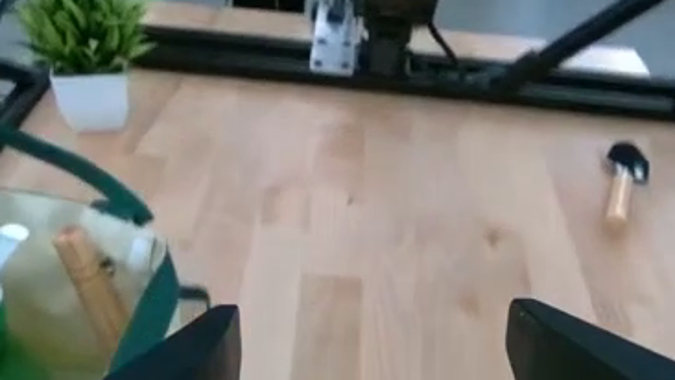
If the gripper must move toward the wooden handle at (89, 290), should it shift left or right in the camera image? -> left
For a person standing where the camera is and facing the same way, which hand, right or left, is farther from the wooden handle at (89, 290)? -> right
